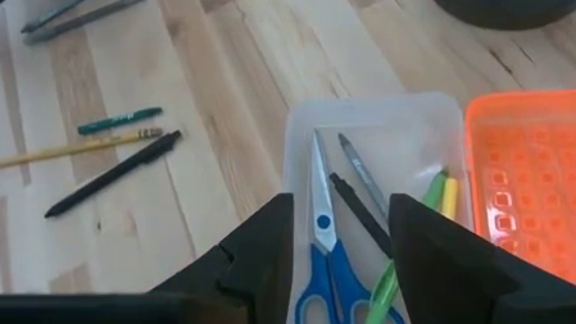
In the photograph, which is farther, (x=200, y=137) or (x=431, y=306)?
(x=200, y=137)

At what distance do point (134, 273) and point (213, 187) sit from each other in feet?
0.31

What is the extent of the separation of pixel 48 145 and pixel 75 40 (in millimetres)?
124

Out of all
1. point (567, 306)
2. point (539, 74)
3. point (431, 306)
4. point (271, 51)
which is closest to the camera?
point (567, 306)

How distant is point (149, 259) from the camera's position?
35.7 centimetres

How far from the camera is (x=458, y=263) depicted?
69mm

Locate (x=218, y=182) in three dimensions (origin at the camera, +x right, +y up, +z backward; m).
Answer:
(-0.059, -0.017, -0.365)

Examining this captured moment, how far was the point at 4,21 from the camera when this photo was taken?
496 mm

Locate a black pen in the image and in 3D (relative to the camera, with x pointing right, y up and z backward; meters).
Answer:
(359, 213), at (0.055, -0.039, -0.318)

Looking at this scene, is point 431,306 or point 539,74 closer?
point 431,306

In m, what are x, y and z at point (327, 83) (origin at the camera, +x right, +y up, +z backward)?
(0.036, 0.070, -0.371)

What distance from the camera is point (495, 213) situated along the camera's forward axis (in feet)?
0.99

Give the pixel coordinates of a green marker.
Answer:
(395,270)

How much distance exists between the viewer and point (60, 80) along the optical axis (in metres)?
0.45

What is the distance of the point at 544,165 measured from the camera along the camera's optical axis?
0.999ft

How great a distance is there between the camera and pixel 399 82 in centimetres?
35.5

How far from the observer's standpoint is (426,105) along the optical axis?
0.31 meters

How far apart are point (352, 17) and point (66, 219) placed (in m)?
0.32

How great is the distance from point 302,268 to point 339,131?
11.5 centimetres
